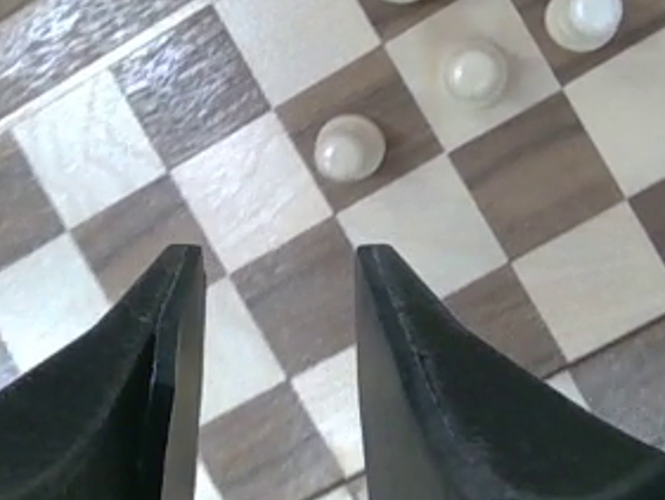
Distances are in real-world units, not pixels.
[request] Quick check: how far is point (145, 399) from point (107, 67)?
[reply] 173 mm.
[request] What depth does the camera see point (145, 399) at?
[reply] 92 mm.
[request] Is point (349, 245) more distant from the camera than 410 mm? (yes/no)
[reply] No.
